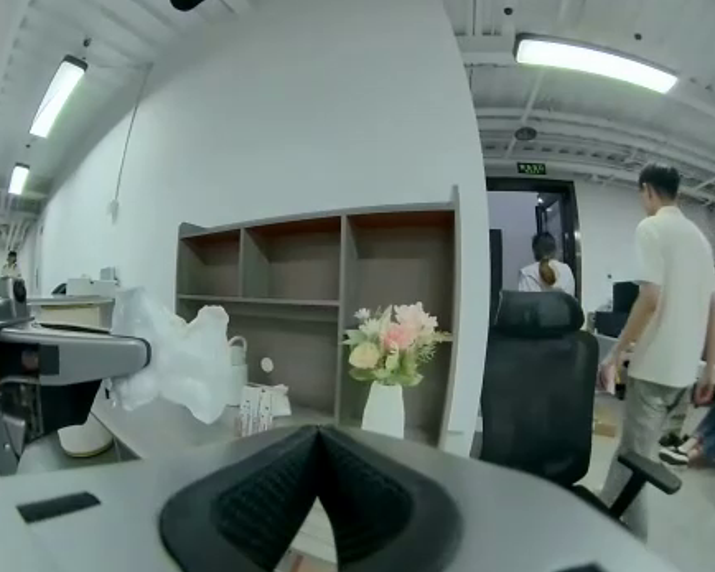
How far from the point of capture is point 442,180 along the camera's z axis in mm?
643

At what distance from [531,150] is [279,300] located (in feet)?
10.788

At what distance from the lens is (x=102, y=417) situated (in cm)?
40.2

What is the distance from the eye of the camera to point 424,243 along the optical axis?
65.0 cm

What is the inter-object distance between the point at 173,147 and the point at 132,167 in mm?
481

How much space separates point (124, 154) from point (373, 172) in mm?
1799

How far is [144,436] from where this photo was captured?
1.293 feet

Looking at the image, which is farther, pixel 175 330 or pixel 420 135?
pixel 420 135

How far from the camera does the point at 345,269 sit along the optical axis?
0.579m

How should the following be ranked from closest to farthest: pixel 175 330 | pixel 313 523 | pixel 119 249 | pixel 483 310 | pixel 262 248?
pixel 175 330
pixel 313 523
pixel 483 310
pixel 262 248
pixel 119 249

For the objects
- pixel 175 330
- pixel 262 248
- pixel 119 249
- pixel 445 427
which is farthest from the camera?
pixel 119 249

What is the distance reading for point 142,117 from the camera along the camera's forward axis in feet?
3.754

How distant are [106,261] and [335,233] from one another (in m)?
1.622

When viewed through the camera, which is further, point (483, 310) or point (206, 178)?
point (206, 178)

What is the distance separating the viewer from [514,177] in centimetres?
298.9

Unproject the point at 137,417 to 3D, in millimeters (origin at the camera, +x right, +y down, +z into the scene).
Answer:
(-587, 355, 459)

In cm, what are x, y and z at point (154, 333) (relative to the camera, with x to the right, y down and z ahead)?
(-15.0, 3.4, 14.5)

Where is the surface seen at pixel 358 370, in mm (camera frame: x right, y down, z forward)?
(3, 125, 358)

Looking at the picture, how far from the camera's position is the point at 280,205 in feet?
2.529

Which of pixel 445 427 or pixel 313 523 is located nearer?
pixel 313 523

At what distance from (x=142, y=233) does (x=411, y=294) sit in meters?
1.350

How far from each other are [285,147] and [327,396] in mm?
831

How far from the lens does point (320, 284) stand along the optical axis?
2.361 feet
